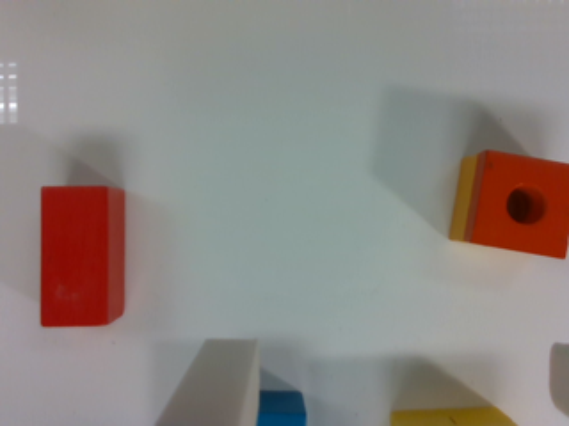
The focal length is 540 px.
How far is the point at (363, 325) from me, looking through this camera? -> 25.8 cm
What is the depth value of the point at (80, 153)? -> 25.9 cm
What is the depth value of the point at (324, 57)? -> 25.8 cm
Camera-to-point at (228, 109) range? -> 25.8 cm
